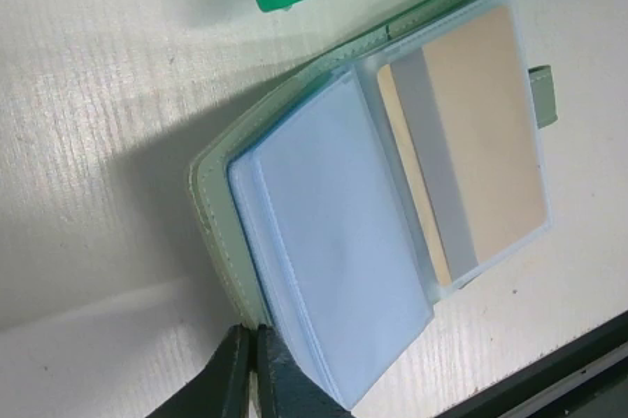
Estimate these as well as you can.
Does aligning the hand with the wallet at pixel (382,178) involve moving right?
Yes

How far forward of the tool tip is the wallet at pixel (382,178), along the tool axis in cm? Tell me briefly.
Estimated 5.2 cm.

